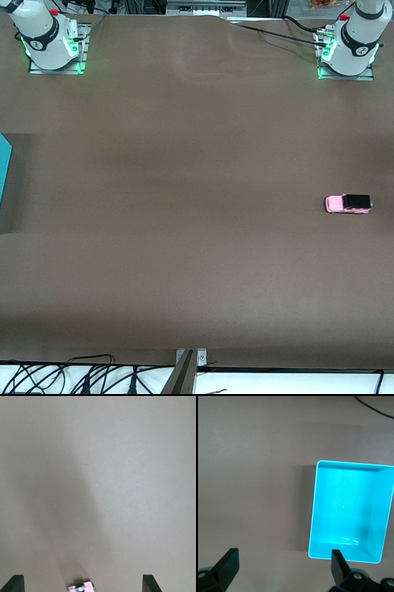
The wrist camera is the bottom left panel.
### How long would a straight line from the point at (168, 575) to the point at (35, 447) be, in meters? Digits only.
0.383

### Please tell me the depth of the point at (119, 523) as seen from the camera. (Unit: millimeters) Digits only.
411

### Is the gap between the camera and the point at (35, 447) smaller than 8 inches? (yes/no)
No

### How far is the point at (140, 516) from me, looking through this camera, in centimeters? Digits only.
41.0

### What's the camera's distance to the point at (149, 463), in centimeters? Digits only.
40.0

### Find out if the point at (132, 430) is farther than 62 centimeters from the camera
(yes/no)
No

